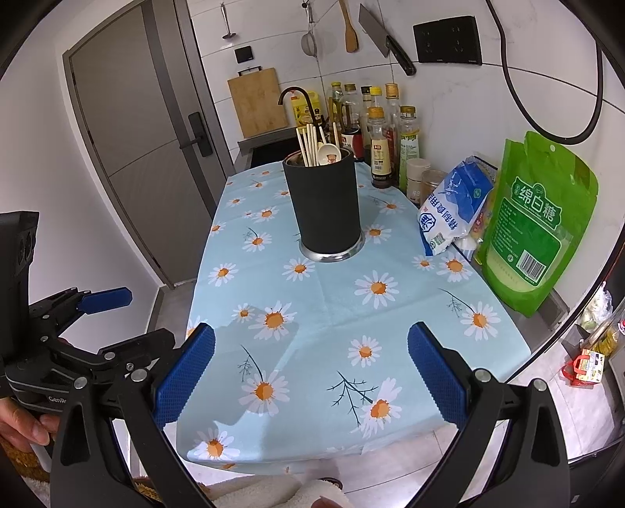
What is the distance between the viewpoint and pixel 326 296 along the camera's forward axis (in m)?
0.34

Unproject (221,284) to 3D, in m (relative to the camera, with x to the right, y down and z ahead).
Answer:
(-0.157, 0.045, 0.406)

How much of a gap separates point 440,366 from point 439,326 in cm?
22.6

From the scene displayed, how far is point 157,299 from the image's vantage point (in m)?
1.65

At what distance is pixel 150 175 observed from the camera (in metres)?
1.21

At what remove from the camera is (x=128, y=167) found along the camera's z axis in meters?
1.12

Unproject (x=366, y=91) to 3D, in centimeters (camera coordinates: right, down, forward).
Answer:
(15.5, -45.6, 52.3)

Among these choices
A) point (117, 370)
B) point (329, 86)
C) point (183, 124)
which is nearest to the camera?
point (117, 370)

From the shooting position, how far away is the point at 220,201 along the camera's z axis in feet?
2.25

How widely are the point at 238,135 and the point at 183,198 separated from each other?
0.54m

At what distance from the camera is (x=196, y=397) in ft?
0.82

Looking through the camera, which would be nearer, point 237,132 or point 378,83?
point 378,83

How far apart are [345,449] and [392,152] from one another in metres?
0.57

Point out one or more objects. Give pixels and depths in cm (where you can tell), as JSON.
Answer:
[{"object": "blue-and-white salt bag", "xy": [451, 204], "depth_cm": 34.6}, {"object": "green sugar pouch", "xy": [537, 223]}]

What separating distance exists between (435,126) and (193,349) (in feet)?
1.74

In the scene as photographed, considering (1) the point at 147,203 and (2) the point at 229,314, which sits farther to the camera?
(1) the point at 147,203

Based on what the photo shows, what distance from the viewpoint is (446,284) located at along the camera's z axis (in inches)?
12.26

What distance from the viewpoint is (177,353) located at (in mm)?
81
